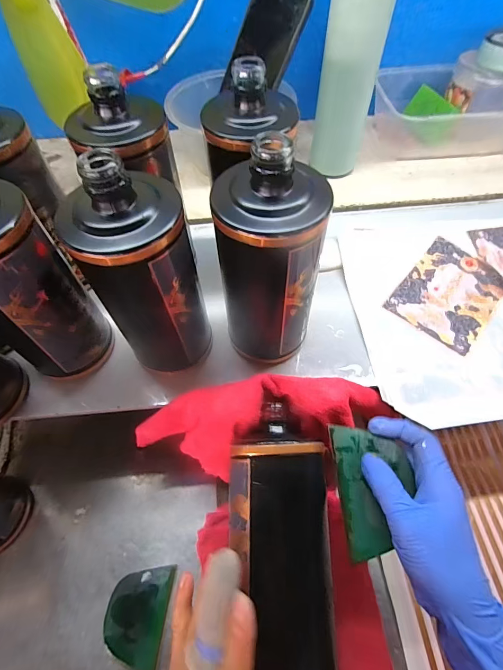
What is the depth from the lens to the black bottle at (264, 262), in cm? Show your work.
Opposite edges: (284, 134), (240, 353)
Actual span across the view: about 17.5 cm
Span in the image = sqrt((284 - 240)^2 + (353 - 134)^2) = 223 px
Focal length: about 340 px
Distance from the camera = focal length * actual span / span in the image = 340 * 17.5 / 223 = 26.7 cm
